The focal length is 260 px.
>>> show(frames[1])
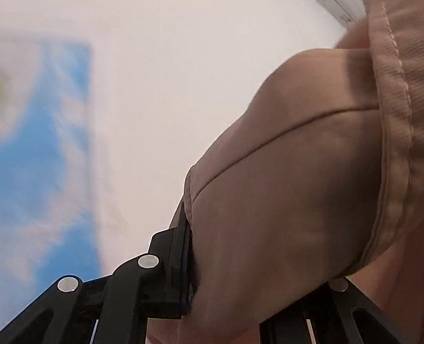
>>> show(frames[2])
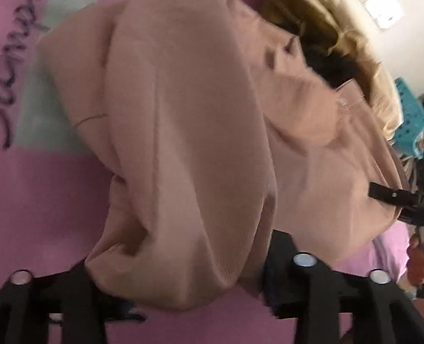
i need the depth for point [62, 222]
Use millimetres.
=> 115 millimetres
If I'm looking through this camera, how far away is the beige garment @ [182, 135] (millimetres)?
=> 84 millimetres
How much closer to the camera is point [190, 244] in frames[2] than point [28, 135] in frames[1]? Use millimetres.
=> 220 millimetres
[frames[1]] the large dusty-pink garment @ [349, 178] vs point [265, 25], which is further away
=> Point [265, 25]
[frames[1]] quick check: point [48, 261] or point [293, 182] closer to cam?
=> Point [293, 182]
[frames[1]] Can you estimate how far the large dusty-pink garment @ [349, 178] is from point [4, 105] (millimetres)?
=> 399 millimetres
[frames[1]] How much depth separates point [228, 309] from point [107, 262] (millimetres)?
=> 285 millimetres
